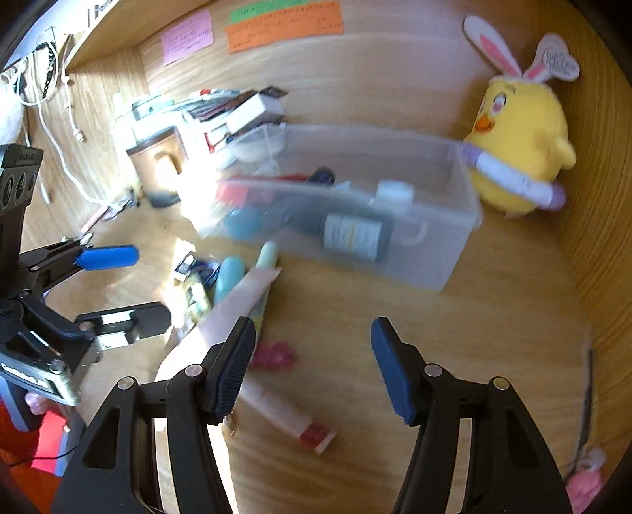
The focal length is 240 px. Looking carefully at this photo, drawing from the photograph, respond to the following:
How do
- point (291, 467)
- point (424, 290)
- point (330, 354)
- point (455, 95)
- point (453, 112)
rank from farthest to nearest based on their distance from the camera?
point (453, 112)
point (455, 95)
point (424, 290)
point (330, 354)
point (291, 467)

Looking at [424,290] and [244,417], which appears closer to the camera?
[244,417]

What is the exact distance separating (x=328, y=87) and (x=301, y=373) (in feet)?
1.283

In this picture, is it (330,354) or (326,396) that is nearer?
(326,396)

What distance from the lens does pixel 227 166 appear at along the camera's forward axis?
26.0cm

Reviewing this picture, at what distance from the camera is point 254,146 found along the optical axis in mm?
292

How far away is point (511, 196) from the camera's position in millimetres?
188

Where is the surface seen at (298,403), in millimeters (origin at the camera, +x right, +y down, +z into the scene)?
(-8, 85, 131)

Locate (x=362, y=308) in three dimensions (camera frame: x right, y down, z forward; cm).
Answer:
(3.7, 3.3, 17.5)

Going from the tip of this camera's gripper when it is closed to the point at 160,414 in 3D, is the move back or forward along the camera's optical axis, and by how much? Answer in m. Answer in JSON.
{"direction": "back", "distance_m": 0.071}

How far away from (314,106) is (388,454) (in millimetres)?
443

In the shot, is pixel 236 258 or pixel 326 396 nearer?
pixel 326 396

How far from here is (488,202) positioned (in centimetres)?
22.8

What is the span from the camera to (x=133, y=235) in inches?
11.61

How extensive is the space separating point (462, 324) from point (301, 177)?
0.233 m

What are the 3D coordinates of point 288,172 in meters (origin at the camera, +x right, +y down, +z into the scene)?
(-0.033, -0.131, 0.337)

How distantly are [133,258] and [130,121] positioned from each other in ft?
0.993

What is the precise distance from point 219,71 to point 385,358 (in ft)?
1.673

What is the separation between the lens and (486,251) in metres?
0.196

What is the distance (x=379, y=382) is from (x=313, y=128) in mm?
279

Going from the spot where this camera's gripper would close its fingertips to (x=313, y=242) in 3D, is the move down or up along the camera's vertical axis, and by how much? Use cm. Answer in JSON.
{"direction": "up", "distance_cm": 5.3}

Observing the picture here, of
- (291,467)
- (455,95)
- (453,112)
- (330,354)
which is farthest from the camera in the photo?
(453,112)

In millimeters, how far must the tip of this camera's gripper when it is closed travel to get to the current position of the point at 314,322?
43

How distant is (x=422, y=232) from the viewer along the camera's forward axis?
14.3 cm

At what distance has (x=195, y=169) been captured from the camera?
218mm

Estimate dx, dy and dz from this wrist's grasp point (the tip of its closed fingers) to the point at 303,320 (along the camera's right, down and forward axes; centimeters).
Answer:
(-0.7, 0.5, 4.4)

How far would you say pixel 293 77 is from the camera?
1.045ft
